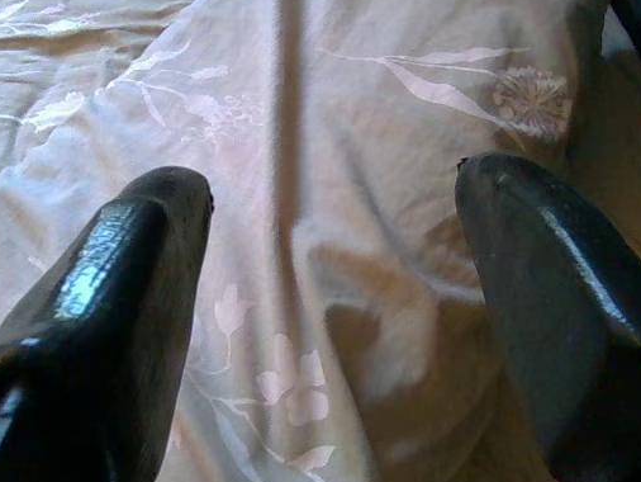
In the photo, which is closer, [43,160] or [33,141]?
[43,160]

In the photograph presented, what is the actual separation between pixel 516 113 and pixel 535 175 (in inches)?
9.75

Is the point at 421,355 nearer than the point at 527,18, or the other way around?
the point at 421,355

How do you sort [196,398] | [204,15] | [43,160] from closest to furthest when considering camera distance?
[196,398] < [43,160] < [204,15]

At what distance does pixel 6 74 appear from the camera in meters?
0.600

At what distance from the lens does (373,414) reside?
20.8 cm

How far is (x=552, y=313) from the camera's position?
6.8 cm

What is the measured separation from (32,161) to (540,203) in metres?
0.375

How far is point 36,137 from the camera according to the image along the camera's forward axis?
536 mm

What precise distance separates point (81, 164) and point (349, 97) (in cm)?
18.6

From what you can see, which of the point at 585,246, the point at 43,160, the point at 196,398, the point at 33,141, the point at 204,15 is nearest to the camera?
the point at 585,246

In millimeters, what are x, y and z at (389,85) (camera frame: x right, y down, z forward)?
(44, -101, 324)

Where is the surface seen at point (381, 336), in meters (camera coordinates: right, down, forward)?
(0.027, 0.042, 0.226)

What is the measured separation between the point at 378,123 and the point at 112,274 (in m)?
0.261

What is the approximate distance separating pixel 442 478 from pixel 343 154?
17.6cm

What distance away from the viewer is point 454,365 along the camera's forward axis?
23.3 cm

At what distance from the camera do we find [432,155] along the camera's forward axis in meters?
0.283

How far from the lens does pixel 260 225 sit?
0.271m

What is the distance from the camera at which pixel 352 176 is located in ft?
0.922

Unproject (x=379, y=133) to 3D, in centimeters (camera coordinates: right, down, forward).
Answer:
(3.4, -6.4, 29.9)

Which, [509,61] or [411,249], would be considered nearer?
[411,249]

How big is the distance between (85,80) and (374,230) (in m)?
0.473

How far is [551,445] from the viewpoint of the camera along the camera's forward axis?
2.84 inches
